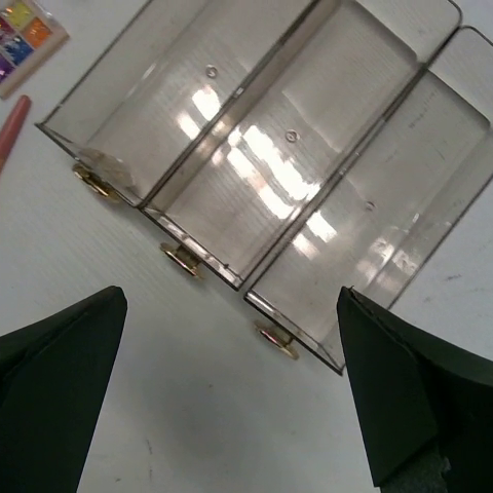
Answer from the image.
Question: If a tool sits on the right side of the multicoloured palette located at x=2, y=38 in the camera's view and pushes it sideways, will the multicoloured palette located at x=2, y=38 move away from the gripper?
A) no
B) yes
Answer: B) yes

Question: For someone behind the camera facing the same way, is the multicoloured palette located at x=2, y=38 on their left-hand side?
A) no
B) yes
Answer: B) yes

